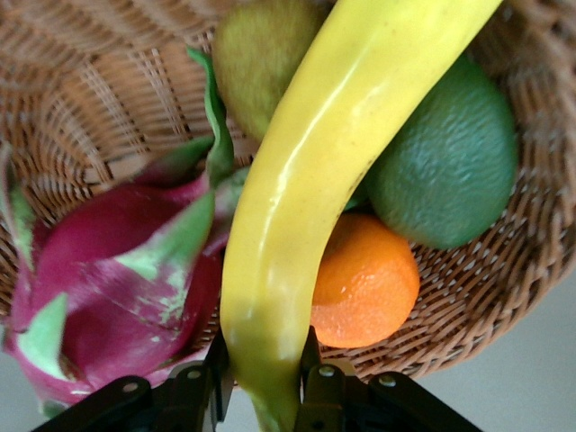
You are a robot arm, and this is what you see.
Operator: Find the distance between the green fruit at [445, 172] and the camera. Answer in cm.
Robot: 12.9 centimetres
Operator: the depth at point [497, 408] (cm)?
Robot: 28.3 centimetres
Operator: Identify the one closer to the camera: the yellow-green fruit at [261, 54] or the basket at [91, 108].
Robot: The yellow-green fruit
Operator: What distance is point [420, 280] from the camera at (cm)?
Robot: 20.8 centimetres
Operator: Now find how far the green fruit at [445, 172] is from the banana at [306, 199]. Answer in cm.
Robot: 5.9 centimetres
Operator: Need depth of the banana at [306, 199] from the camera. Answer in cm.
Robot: 10.6 centimetres
